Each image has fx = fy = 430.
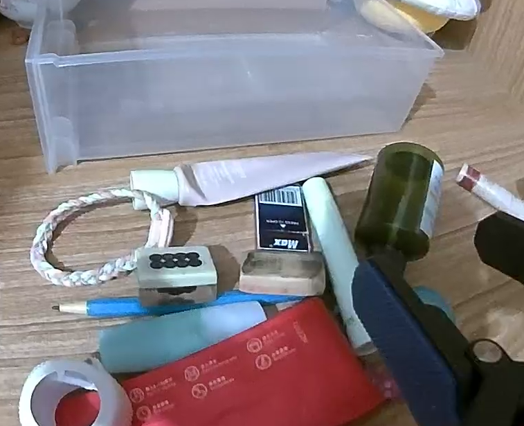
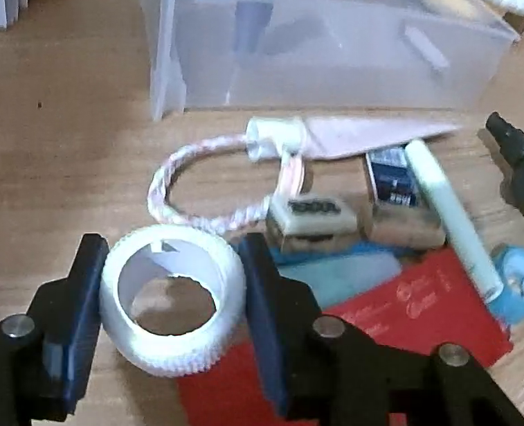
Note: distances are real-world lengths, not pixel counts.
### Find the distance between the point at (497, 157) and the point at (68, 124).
29.0cm

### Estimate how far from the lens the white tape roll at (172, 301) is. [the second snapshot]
16.5cm

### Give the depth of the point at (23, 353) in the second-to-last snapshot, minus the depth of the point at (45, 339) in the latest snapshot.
8.7cm

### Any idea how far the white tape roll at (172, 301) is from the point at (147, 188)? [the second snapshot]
5.9cm

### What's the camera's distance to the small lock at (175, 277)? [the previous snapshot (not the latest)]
17.9cm

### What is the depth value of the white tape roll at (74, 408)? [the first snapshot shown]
14.7cm

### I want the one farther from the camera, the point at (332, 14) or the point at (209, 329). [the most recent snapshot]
the point at (332, 14)

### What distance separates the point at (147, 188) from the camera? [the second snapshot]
19.5cm

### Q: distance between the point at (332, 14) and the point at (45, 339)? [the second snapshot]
19.7cm

